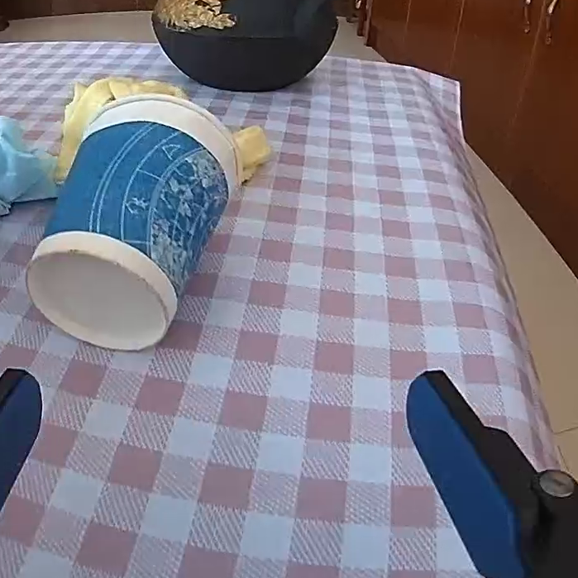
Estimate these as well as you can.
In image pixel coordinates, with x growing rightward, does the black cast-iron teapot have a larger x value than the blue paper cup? yes
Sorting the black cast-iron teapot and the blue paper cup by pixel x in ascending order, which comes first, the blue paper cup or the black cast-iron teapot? the blue paper cup
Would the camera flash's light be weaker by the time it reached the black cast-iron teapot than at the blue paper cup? yes
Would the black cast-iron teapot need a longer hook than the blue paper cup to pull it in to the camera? yes
